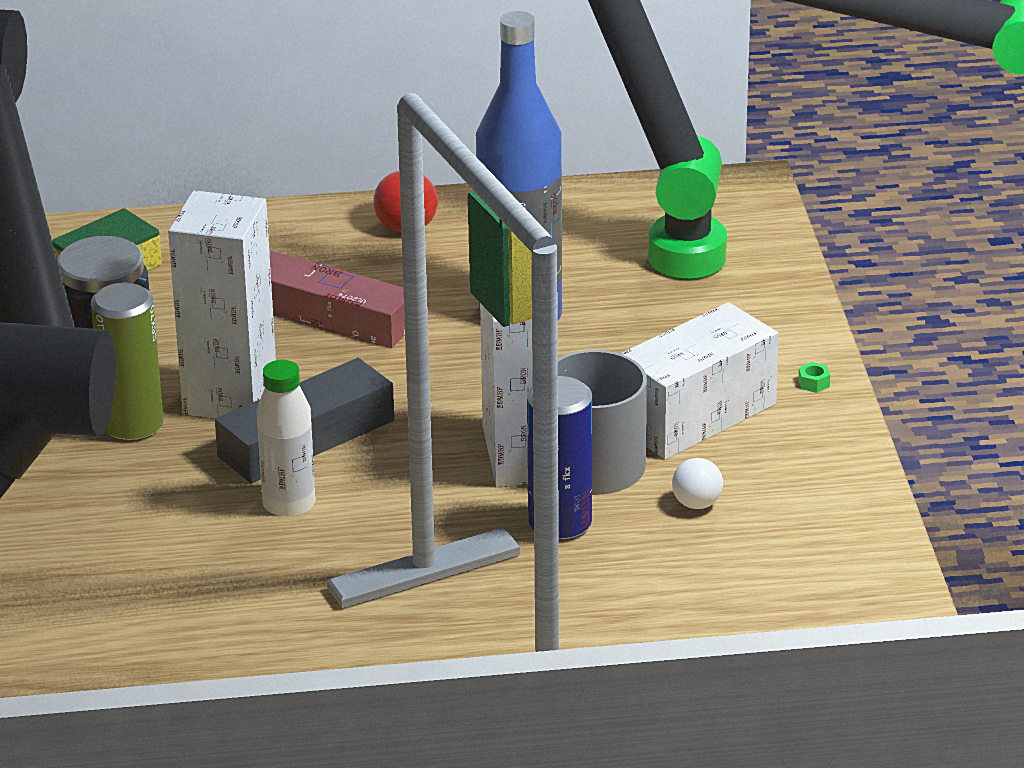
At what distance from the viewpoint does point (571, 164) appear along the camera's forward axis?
142.53 inches

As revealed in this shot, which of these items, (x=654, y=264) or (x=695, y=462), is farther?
(x=654, y=264)

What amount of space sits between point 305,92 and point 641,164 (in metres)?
0.372

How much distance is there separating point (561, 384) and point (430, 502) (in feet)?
0.481

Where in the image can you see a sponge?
(498, 266)

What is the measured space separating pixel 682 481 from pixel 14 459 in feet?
2.057

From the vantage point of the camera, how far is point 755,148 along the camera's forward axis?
463.9 cm

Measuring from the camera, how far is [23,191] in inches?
103.33

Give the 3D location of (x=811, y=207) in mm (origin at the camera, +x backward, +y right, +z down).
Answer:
(-4509, 396, -234)

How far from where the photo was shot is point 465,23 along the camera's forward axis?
351.0 cm

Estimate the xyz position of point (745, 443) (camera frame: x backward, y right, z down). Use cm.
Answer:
(-294.1, 20.2, 5.1)

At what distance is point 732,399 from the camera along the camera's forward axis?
294.5 centimetres

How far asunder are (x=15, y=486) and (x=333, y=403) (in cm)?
28.0

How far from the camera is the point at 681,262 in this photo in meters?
3.146

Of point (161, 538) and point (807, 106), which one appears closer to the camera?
point (161, 538)

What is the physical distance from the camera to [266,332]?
2974 mm

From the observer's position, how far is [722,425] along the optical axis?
9.686 feet

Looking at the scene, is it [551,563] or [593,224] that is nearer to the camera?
[551,563]
